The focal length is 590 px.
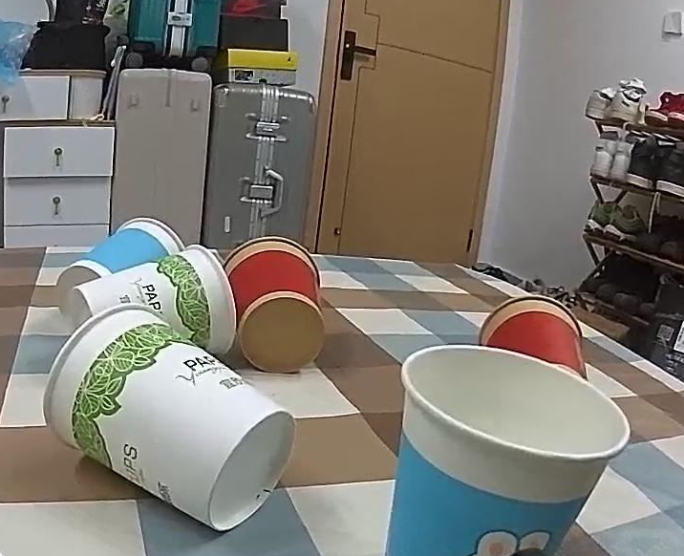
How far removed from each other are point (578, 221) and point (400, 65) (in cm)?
125.3

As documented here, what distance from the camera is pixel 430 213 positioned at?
134.15 inches

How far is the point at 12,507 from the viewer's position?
0.212 meters

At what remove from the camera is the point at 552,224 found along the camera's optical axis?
3228 mm

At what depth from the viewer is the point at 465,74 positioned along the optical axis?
327.0 centimetres

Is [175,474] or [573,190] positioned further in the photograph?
[573,190]

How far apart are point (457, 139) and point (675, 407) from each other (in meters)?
3.061

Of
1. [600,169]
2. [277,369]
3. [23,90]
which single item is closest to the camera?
[277,369]

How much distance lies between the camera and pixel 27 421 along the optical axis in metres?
0.285

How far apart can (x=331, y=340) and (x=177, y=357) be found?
0.256m

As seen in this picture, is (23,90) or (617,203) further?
(617,203)

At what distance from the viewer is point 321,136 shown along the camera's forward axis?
2.941 meters

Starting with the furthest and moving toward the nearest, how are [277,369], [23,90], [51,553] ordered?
1. [23,90]
2. [277,369]
3. [51,553]

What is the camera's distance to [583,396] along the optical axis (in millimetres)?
204

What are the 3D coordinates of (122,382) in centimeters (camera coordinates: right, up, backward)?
(-8.9, -4.1, -22.4)

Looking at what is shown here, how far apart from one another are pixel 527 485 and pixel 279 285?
284 mm

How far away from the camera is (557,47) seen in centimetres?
315.3

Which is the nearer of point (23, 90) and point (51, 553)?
point (51, 553)

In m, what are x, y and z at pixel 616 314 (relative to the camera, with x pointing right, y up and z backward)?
(1.227, -0.113, -2.420)

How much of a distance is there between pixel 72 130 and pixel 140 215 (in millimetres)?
386

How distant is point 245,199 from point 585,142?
1.978m

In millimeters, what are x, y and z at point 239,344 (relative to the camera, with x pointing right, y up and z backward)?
(-75, -48, -424)

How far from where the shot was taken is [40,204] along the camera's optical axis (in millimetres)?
1806
